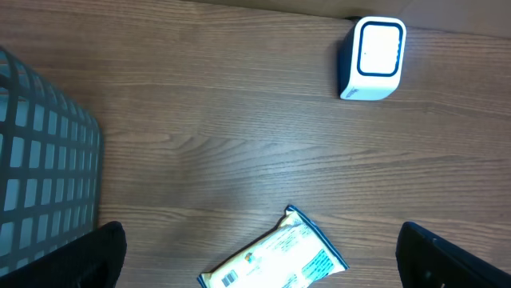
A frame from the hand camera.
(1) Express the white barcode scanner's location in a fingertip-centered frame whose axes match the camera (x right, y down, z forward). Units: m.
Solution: 0.185, -0.165, 0.326
